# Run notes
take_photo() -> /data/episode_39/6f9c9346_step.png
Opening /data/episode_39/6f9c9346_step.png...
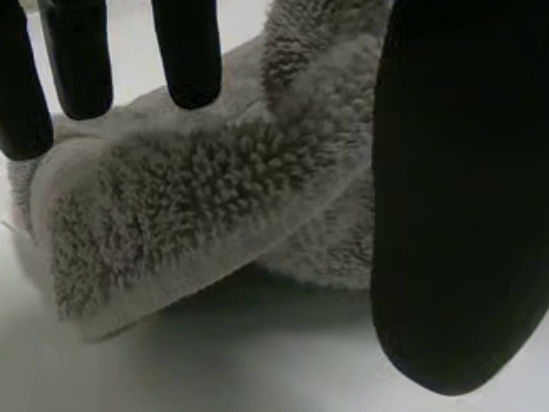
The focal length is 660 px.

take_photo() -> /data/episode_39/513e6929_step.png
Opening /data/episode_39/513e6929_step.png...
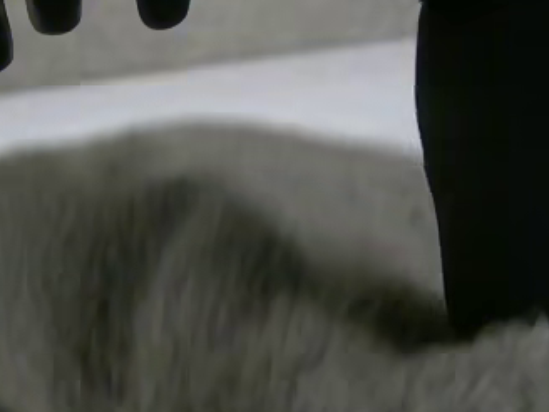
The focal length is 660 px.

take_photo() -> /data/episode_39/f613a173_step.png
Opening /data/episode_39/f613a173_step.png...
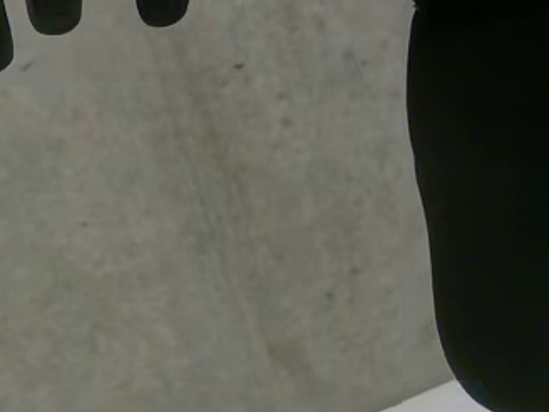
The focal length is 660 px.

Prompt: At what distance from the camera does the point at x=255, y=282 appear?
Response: 73.3 centimeters

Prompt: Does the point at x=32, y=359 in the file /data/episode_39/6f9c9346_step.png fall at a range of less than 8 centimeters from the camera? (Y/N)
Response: N

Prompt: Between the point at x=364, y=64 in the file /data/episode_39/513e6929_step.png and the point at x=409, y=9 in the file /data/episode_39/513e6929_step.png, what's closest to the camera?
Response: the point at x=364, y=64 in the file /data/episode_39/513e6929_step.png

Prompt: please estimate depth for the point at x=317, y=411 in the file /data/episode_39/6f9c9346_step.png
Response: 16.3 centimeters

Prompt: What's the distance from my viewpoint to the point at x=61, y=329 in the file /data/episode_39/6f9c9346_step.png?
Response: 19.1 centimeters

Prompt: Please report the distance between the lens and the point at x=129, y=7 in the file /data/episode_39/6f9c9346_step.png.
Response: 63.5 centimeters

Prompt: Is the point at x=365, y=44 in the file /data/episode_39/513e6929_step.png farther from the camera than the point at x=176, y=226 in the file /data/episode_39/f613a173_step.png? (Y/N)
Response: Y

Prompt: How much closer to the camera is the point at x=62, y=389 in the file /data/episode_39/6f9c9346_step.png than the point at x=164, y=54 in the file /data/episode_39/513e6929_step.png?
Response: 54.4 centimeters

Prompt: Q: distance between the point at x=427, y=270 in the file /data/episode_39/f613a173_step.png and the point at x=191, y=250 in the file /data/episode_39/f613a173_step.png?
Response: 29.0 centimeters

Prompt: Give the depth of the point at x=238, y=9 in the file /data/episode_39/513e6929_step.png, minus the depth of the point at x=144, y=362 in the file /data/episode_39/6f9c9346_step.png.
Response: 57.0 centimeters

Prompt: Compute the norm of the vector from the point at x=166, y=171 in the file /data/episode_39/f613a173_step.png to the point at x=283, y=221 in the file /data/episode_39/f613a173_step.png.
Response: 14.3 centimeters

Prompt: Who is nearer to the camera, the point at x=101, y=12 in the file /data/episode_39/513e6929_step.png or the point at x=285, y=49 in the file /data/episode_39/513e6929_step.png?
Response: the point at x=101, y=12 in the file /data/episode_39/513e6929_step.png

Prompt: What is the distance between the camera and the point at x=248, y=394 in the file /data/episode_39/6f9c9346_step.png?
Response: 16.8 centimeters

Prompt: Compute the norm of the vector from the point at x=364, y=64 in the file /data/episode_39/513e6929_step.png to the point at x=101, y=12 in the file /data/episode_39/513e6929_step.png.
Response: 28.1 centimeters

